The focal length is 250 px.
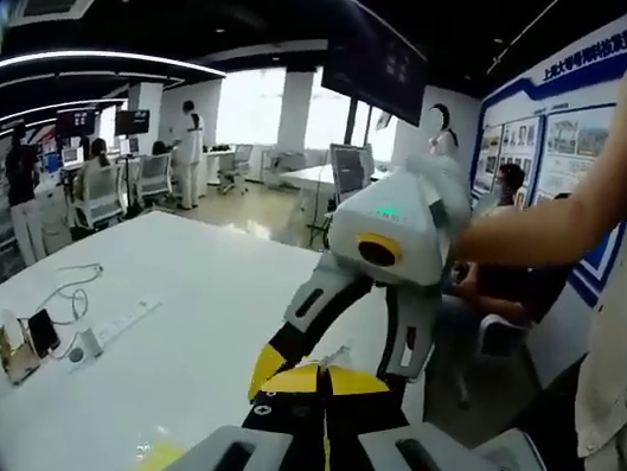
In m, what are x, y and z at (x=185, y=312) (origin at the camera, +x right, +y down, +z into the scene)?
(-0.278, 0.162, 0.473)

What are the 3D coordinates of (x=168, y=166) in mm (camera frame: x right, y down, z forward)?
(-1860, -898, 2759)

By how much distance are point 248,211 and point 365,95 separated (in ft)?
10.104

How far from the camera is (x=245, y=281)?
619 mm

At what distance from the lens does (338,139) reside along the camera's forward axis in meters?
4.593

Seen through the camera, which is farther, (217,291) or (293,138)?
(293,138)

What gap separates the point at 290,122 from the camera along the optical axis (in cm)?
474.6

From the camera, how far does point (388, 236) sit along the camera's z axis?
0.413 ft

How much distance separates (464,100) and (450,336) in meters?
4.429

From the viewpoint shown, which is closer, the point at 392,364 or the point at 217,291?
the point at 392,364

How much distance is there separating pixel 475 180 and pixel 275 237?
3338mm

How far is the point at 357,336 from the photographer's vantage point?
47.9 centimetres

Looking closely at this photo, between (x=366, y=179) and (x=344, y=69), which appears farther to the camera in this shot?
(x=366, y=179)

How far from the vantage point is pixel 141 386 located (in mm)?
281

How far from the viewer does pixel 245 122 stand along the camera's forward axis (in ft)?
16.396

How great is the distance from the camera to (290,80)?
176.47 inches

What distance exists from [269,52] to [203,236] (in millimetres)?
4432

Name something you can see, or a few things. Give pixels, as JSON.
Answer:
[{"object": "yellow block", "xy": [155, 469]}]
